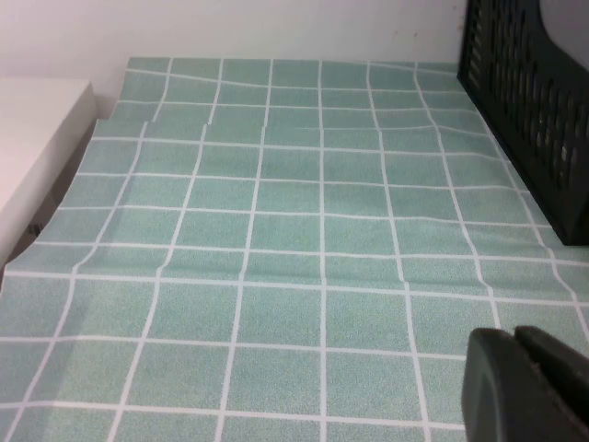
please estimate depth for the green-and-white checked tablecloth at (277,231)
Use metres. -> The camera is 0.386 m from the green-and-white checked tablecloth at (277,231).
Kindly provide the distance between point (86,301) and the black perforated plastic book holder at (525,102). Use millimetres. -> ~349 mm
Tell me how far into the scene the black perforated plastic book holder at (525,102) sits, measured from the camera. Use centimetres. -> Close to 43.8 cm.
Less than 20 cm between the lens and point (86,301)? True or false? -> false
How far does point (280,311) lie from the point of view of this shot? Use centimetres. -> Roughly 32.8 cm from the viewpoint.
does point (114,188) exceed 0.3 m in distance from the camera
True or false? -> true
